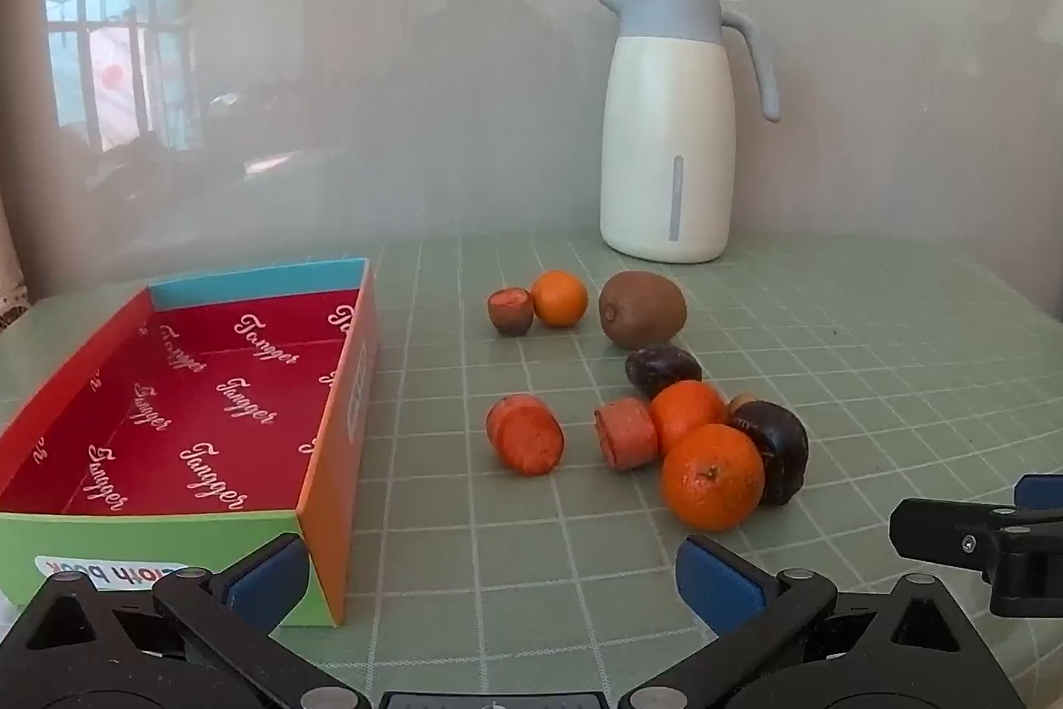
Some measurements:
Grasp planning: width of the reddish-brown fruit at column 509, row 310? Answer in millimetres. 31 mm, roughly.
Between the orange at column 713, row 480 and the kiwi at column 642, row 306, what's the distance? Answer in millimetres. Around 159 mm.
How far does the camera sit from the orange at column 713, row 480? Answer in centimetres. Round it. Looks like 20 cm.
